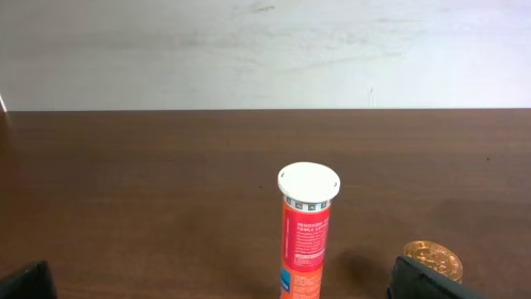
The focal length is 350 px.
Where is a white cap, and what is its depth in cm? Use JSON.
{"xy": [307, 181], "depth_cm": 18.8}
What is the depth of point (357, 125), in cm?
55.0
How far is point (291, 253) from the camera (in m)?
0.201
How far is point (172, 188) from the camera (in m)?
0.435
